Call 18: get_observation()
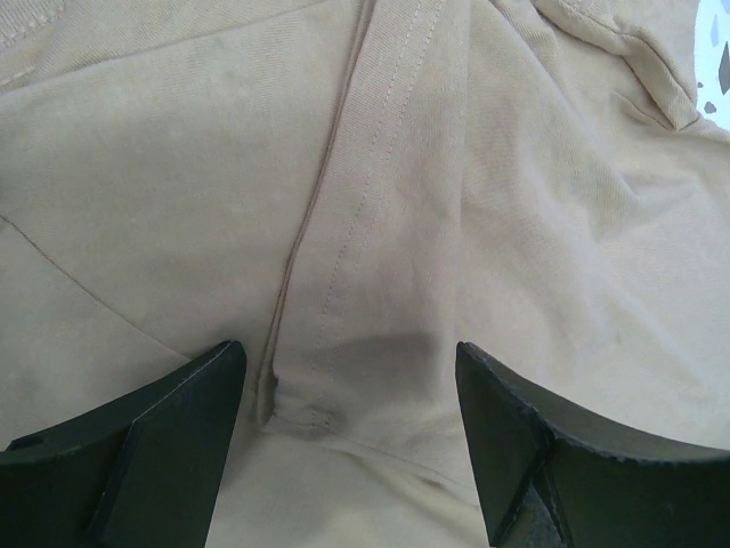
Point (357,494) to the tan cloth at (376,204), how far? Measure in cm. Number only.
11.5
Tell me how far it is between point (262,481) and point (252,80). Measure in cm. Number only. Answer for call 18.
13.8
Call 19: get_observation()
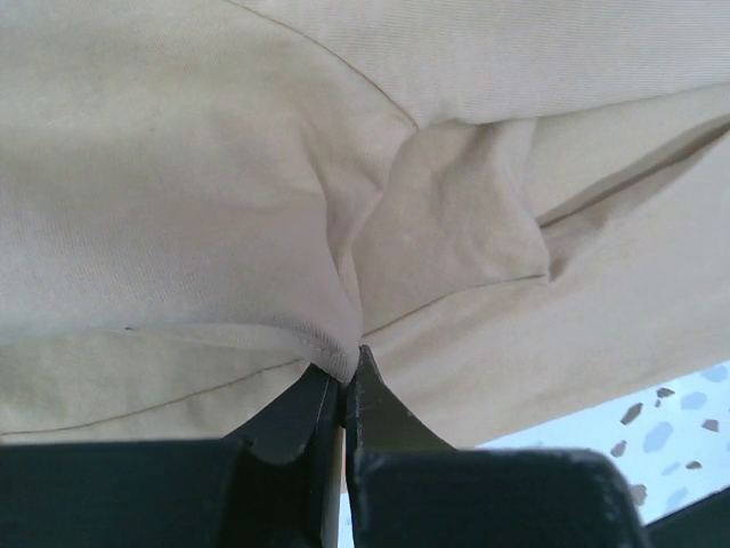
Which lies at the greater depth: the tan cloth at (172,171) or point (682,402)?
point (682,402)
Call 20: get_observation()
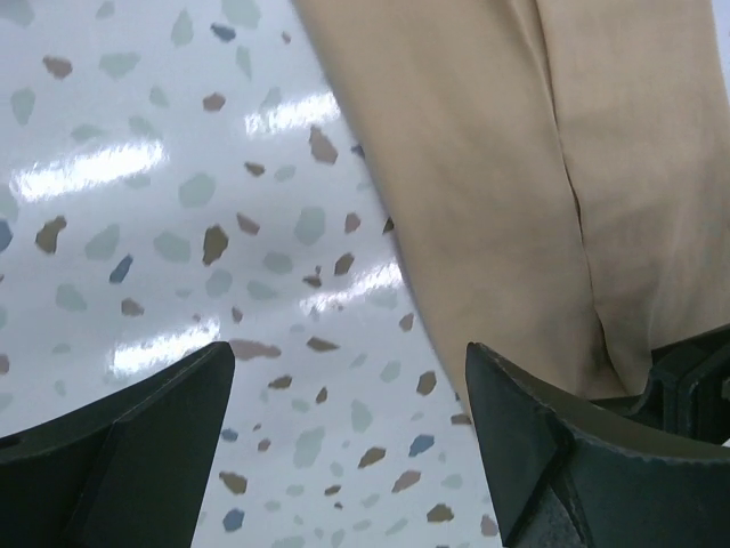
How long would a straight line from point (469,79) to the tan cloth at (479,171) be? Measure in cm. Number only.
4.9
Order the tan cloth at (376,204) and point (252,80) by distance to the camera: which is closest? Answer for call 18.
point (252,80)
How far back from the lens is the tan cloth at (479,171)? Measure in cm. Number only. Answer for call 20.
24.9
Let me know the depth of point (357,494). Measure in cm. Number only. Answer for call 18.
17.8
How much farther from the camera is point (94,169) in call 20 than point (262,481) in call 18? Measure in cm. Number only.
4.5
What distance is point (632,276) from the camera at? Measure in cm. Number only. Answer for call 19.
18.6
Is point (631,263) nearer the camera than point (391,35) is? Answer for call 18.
No.
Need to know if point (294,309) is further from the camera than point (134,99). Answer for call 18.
Yes.
